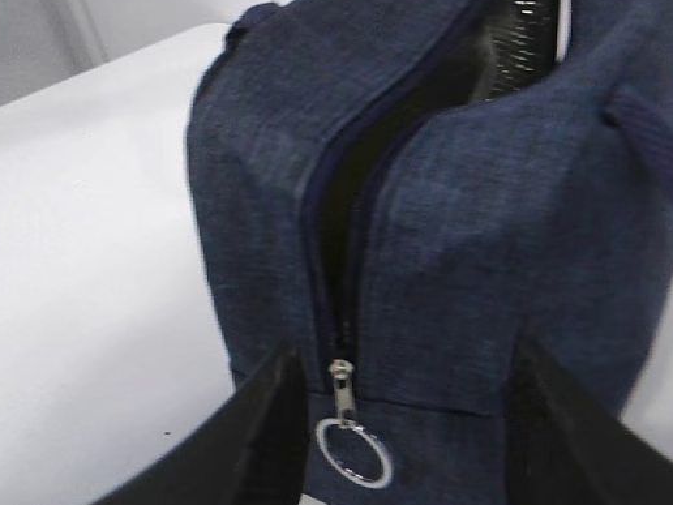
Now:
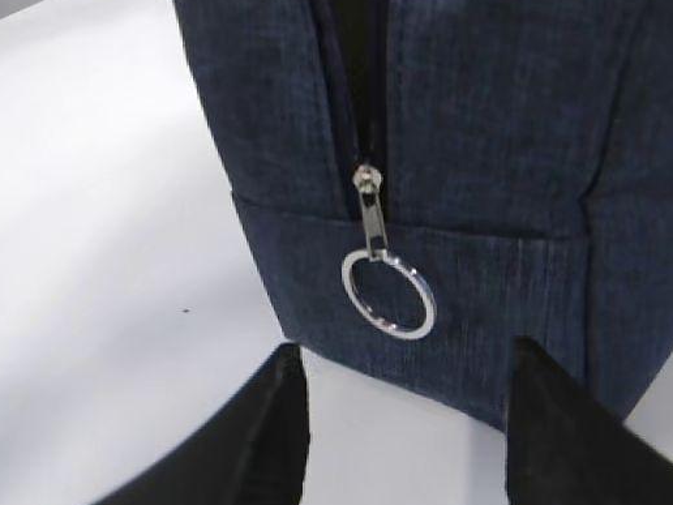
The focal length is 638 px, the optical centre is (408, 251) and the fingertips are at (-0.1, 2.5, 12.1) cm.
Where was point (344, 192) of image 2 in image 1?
[322, 375]
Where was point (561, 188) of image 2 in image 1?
[485, 386]
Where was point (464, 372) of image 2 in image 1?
out of view
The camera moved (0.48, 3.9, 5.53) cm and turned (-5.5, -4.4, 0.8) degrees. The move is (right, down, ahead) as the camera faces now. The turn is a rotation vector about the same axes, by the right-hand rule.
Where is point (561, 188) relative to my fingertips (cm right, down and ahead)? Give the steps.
Match in image 1: (485, 386)
Lens distortion: small
Without the rotation = (485, 386) rotated by (5.5, 4.4, -0.8) degrees = (535, 323)
Disparity in y = 323 - 188 = 135 px
Pixels from centre = 323 - 251 = 72 px
Depth = (focal length * move down - pixels from centre * move ahead) / disparity = (638 * 3.9 - 72 * 5.53) / 135 = (2488.2 - 398.16) / 135 = 2090.04 / 135 = 15.5 cm
Right of the camera = (x - centre x) * depth / focal length = (561 - 408) * 15.5 / 638 = 3.7 cm
Down from the camera = (y - centre y) * depth / focal length = (188 - 251) * 15.5 / 638 = -1.5 cm
From the fingertips = (right, down, depth) - fingertips = (3.7, -1.5, 15.5) - (-0.1, 2.5, 12.1) = (3.8, -4.0, 3.4) cm
Is that point where the fingertips would close? no
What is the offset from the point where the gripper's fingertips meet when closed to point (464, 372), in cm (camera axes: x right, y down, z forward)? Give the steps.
Match in image 1: out of view, so can't triangulate
Estimated depth ~ 21.6 cm
Right of the camera = (x - centre x) * depth / focal length = (464 - 408) * 21.6 / 638 = 1.9 cm
Down from the camera = (y - centre y) * depth / focal length = (372 - 251) * 21.6 / 638 = 4.1 cm
From the fingertips = (right, down, depth) - fingertips = (1.9, 4.1, 21.6) - (-0.1, 2.5, 12.1) = (2.0, 1.6, 9.5) cm
Is that point where the fingertips would close? no
